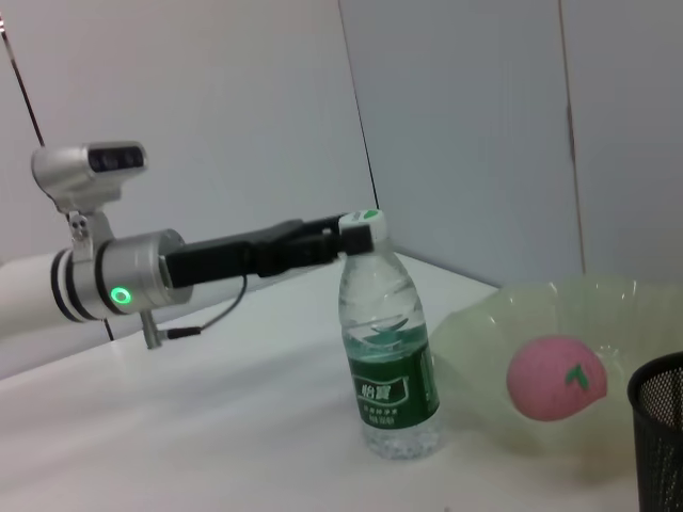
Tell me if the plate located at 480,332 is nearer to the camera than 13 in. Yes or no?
no

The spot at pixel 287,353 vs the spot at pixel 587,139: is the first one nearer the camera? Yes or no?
no

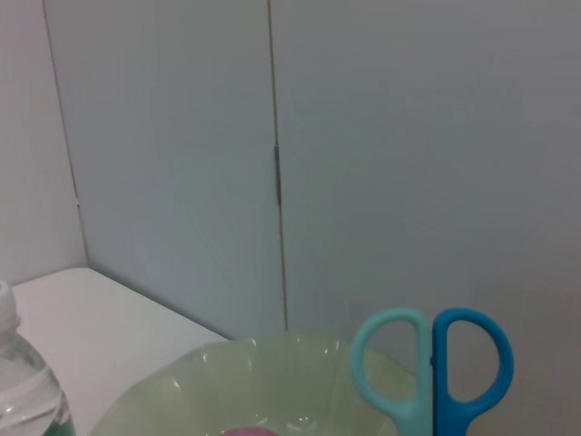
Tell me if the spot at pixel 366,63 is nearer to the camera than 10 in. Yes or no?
no

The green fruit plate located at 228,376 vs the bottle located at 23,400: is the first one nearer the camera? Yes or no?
no

